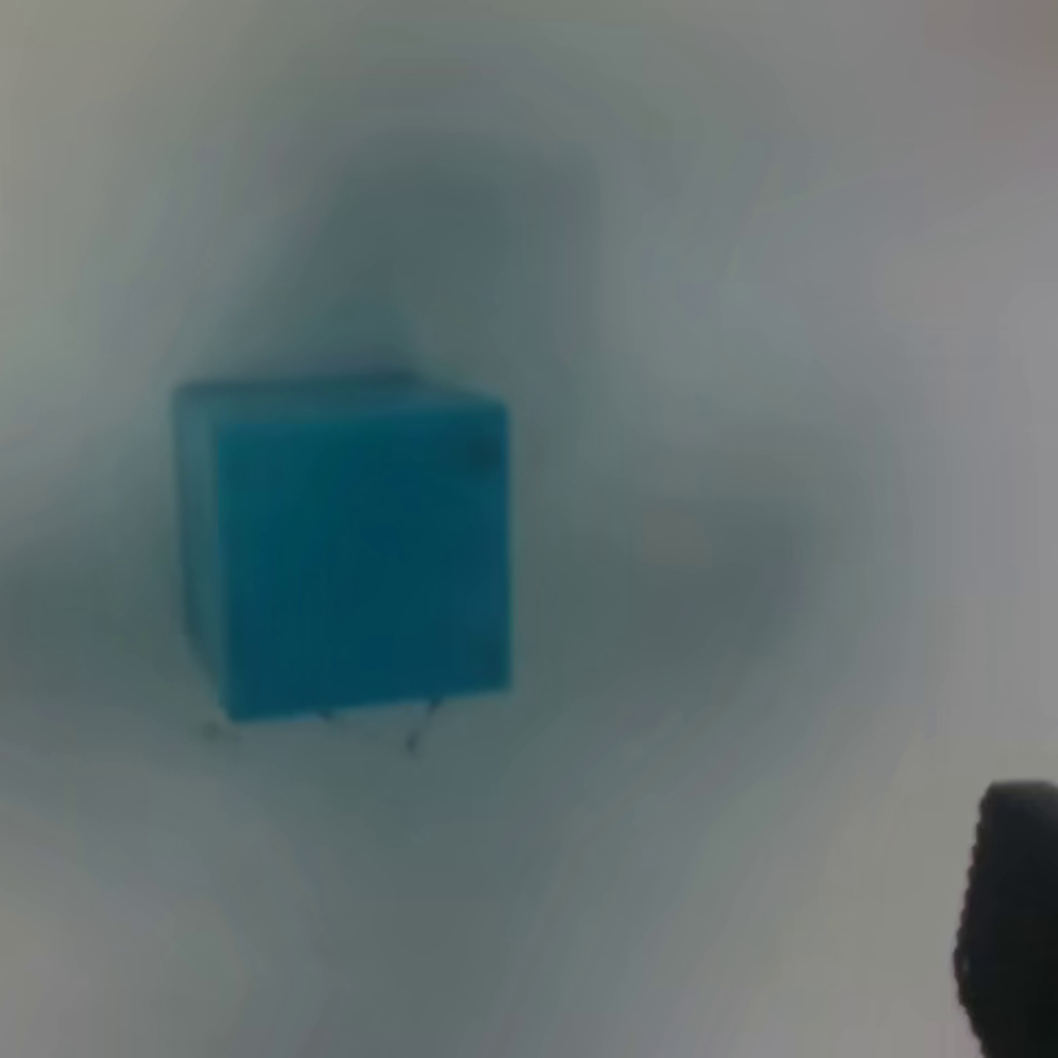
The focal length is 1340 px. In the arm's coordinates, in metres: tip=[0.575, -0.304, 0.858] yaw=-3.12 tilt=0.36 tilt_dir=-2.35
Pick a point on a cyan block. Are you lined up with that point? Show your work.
Cyan block: at (342, 545)
Where the gripper would land: (257, 704)
Offset right in the picture ≈ 0.010 m
Offset up in the picture ≈ 0.021 m
Picture right, in the arm's axes = (cos(yaw), sin(yaw)) = (cos(-3.12), sin(-3.12)) = (-1.000, -0.022)
Picture up, in the arm's axes = (-sin(yaw), cos(yaw)) = (0.022, -1.000)
Move = offset right · picture right + offset up · picture up = 0.010 · (-1.000, -0.022) + 0.021 · (0.022, -1.000) = (-0.010, -0.021) m
New position = tip + move = (0.575, -0.304) + (-0.010, -0.021) = (0.565, -0.325) m
Distance to move = √((-0.010)² + (-0.021)²) = 0.023 m
Lined up (within 0.02 m)? 0.023 ≥ 0.02, so no
